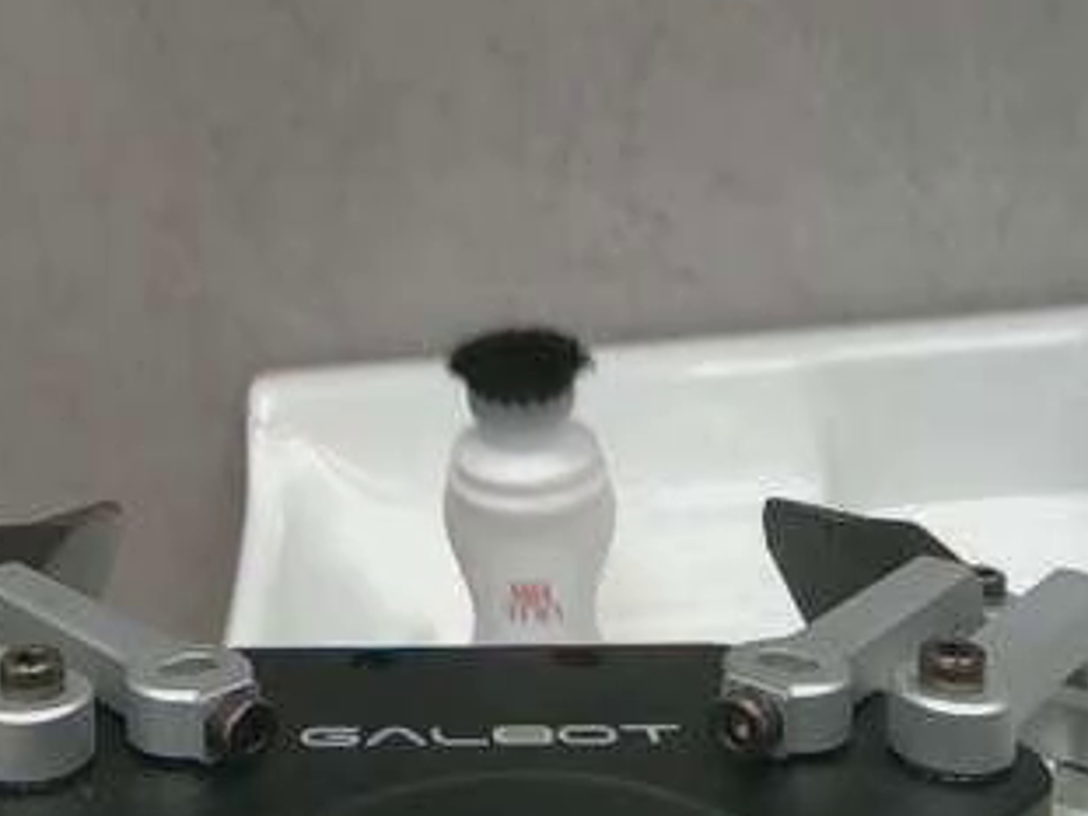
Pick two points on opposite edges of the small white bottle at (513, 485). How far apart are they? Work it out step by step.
Real size: about 4.0 cm
Endpoints: (446, 485), (610, 485)
Apparent size = 610 - 446 = 164 px
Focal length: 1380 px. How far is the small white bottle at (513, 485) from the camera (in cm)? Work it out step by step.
Distance = focal length * real size / apparent size = 1380 * 4.0 / 164 = 33.7 cm
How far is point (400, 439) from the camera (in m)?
0.516
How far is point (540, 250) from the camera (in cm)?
53.3
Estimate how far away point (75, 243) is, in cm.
53.4
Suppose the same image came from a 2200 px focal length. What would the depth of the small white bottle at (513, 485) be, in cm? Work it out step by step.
Distance = focal length * real size / apparent size = 2200 * 4.0 / 164 = 53.7 cm
